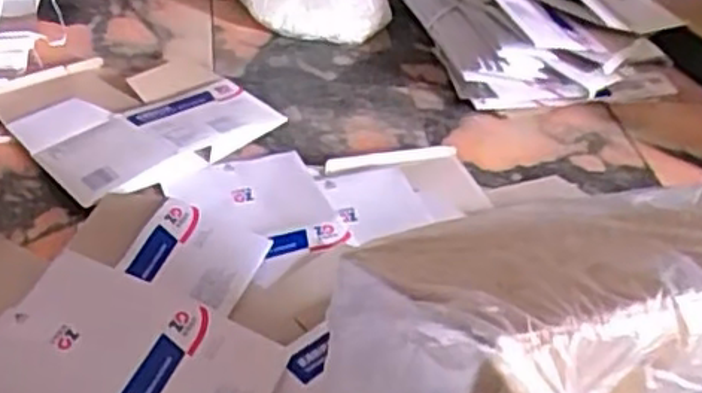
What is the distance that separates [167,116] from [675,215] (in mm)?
930

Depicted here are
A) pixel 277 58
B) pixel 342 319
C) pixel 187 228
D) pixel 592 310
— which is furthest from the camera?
pixel 277 58

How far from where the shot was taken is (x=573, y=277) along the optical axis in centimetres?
62.8

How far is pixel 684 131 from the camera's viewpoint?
1727mm

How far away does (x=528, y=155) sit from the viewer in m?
1.612

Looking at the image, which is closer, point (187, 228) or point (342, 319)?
point (342, 319)

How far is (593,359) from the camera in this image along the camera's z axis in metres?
0.591

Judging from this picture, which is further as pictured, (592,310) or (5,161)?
(5,161)

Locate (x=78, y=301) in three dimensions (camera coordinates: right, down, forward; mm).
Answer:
(-370, 145, 1107)

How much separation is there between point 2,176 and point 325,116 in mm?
597

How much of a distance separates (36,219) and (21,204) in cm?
3.8

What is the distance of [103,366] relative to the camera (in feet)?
3.414

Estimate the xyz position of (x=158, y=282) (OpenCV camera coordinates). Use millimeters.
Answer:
(-269, 121, 1153)

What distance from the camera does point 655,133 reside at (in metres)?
1.723

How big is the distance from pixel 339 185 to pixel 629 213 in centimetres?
73.8

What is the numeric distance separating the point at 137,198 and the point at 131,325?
0.820 ft

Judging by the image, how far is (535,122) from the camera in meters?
1.679

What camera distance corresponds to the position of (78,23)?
1610mm

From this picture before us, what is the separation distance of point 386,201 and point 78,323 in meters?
0.561

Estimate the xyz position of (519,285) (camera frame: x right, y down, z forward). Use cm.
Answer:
(11.1, 5.9, 62.5)

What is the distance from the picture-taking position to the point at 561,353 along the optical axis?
0.575 metres

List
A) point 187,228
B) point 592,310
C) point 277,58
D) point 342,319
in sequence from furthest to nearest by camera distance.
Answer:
point 277,58 > point 187,228 > point 342,319 > point 592,310

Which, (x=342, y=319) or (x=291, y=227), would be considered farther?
(x=291, y=227)
